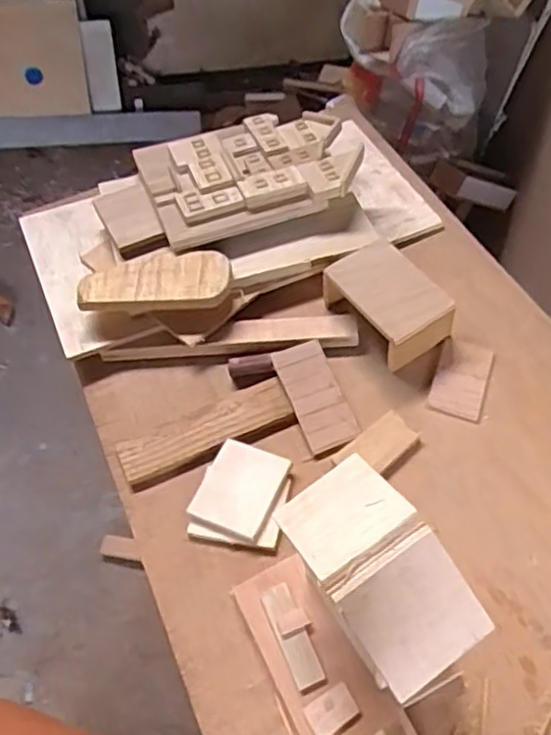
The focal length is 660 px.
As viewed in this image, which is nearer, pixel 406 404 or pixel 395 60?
pixel 406 404

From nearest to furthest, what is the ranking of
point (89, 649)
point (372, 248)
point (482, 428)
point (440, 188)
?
1. point (482, 428)
2. point (372, 248)
3. point (89, 649)
4. point (440, 188)

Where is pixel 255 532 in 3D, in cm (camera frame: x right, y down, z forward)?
(-1.8, 15.6, 63.4)

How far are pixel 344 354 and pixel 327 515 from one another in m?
0.273

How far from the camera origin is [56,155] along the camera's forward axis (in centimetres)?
215.6

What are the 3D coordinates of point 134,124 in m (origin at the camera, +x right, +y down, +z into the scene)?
(-0.464, -0.805, 2.202)

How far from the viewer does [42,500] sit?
1.523 metres

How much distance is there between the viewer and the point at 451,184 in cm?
148.1

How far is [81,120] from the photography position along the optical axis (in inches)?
83.73

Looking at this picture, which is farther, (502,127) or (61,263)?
(502,127)

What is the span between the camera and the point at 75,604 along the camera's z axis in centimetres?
139.4

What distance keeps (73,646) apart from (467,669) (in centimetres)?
100.0

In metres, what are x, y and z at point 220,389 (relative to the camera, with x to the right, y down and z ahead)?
(-0.060, 0.024, 0.737)

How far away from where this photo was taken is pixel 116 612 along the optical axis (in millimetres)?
1380

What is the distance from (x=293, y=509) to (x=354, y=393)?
0.216 meters

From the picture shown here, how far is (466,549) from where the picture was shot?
0.632m

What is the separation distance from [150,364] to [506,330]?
0.416 metres

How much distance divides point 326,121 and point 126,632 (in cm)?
104.8

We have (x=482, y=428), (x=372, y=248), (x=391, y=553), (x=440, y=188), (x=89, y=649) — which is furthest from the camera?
(x=440, y=188)

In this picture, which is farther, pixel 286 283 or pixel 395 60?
pixel 395 60

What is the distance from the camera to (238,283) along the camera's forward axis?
0.779 m

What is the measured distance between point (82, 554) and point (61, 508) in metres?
0.124

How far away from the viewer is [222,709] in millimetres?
572
